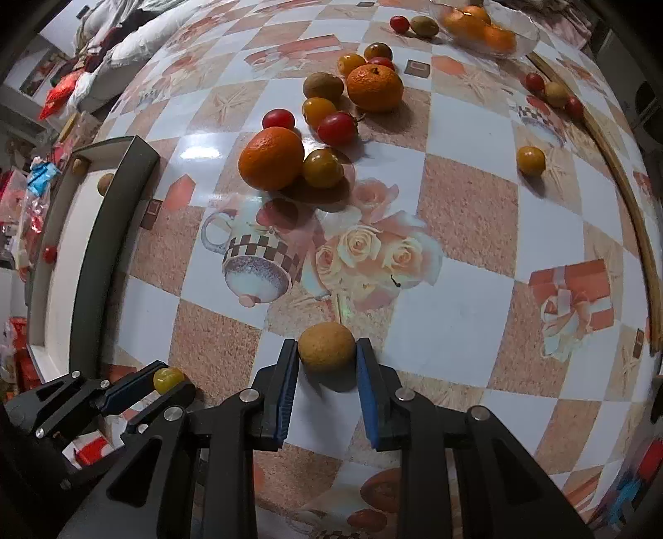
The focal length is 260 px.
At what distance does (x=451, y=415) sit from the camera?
0.071m

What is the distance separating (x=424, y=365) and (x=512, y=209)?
0.107 m

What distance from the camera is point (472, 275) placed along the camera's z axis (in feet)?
0.397

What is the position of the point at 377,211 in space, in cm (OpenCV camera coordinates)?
(2.9, -3.9, 13.4)

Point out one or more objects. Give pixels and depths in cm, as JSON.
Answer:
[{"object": "brown fruit", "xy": [326, 347], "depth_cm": 10.7}]

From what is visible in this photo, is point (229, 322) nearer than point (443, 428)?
No

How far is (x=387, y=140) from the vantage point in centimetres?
13.8

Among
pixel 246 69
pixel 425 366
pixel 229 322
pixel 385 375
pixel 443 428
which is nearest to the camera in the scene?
pixel 443 428

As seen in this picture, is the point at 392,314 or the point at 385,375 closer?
the point at 385,375

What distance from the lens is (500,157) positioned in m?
0.124

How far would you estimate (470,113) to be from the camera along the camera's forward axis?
13.0cm

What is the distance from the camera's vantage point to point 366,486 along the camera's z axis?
0.380ft

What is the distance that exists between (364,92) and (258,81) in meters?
0.109

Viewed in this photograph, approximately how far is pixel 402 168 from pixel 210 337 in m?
0.154

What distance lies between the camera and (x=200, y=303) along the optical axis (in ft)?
0.483

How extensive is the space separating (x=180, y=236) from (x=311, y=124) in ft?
0.381

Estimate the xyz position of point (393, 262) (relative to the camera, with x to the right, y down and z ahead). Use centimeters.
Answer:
(3.6, -1.1, 12.9)

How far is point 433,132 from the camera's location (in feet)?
0.438
